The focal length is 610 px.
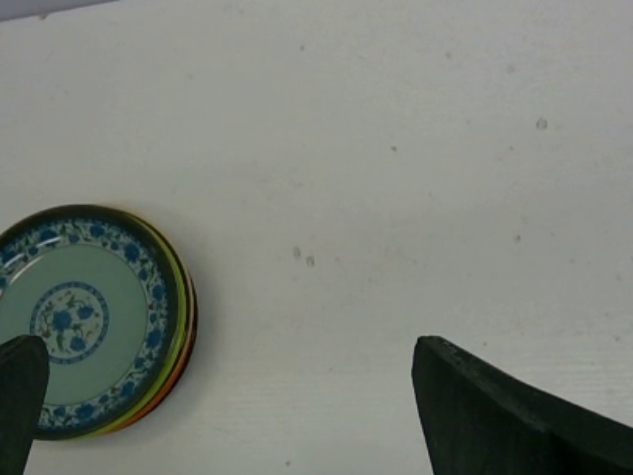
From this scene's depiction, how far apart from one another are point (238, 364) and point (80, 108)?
0.24m

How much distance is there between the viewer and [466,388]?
114 mm

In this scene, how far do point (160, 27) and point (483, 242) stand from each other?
0.986ft

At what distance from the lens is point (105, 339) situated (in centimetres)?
36.6

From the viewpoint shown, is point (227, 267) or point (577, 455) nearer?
point (577, 455)

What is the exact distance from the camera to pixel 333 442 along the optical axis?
371 millimetres

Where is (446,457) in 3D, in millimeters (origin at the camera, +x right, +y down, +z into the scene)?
(26, 45, 125)

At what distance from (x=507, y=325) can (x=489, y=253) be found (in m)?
0.05

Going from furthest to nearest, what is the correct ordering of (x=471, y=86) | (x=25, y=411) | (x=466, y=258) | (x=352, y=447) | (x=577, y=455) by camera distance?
(x=471, y=86) > (x=466, y=258) > (x=352, y=447) > (x=25, y=411) > (x=577, y=455)

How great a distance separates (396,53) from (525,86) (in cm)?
9.2

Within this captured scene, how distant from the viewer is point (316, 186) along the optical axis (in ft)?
1.41

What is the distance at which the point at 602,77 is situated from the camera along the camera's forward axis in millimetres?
433

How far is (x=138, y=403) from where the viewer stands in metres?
0.35

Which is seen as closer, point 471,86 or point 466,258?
point 466,258

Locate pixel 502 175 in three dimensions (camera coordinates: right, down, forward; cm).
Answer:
(12.0, -4.0, 41.7)

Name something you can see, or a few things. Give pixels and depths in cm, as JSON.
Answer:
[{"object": "table", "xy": [450, 133], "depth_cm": 43.1}, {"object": "stacked plates", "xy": [72, 321], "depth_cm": 37.3}]

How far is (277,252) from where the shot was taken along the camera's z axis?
41.6cm

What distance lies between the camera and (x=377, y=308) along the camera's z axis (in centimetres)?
39.6
